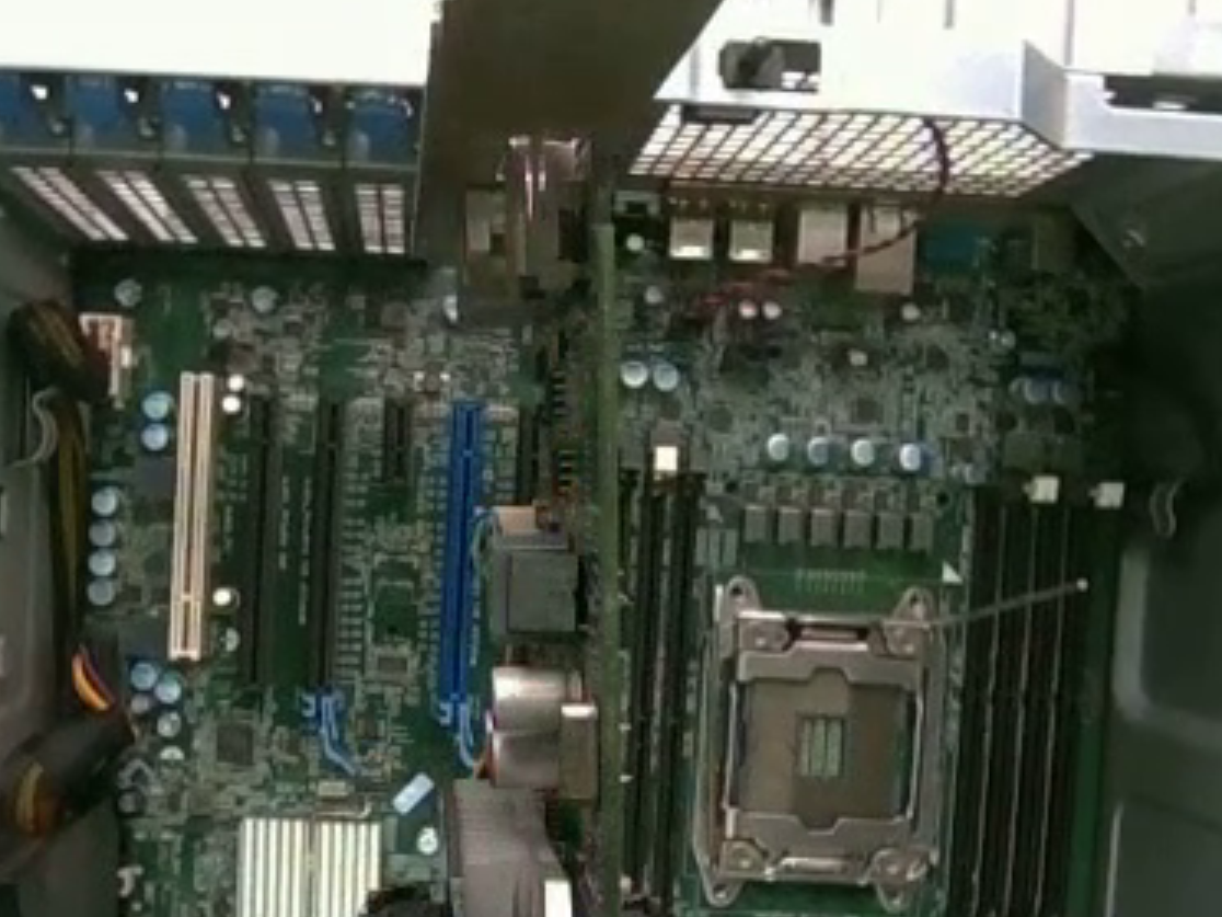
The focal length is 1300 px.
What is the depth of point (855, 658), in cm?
40.1
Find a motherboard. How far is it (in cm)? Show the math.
Pixel: (859, 501)
Opposite edges: (96, 623), (1108, 645)
Size in pixels = √((1108 - 96)² + (645 - 623)²) = 1012 px
Real size ≈ 31.6 cm
Depth = focal length · real size / size in pixels = 1300 · 31.6 / 1012 = 40.6 cm
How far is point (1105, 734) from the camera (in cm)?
40.7
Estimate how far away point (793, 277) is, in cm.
38.8
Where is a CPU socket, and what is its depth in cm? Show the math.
Pixel: (822, 705)
Opposite edges: (813, 884), (826, 614)
Size in pixels = √((826 - 813)² + (884 - 614)²) = 270 px
Real size ≈ 8.4 cm
Depth = focal length · real size / size in pixels = 1300 · 8.4 / 270 = 40.4 cm
